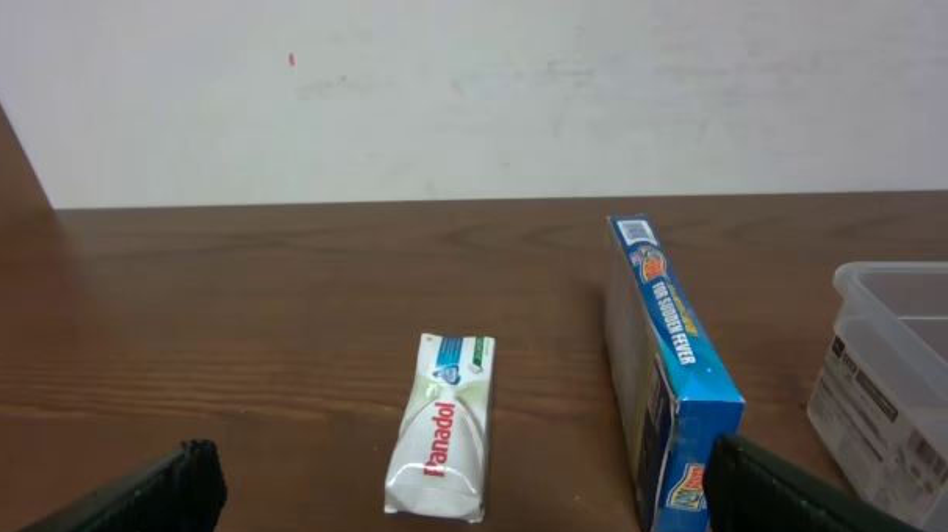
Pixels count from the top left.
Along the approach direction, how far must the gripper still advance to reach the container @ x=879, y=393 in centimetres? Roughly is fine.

12 centimeters

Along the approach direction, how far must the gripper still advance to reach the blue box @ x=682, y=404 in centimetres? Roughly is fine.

8 centimeters

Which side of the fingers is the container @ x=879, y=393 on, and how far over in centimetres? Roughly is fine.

right 20 centimeters

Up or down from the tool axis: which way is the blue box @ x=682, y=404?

down

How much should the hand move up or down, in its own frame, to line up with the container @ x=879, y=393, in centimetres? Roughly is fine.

down 8 centimeters

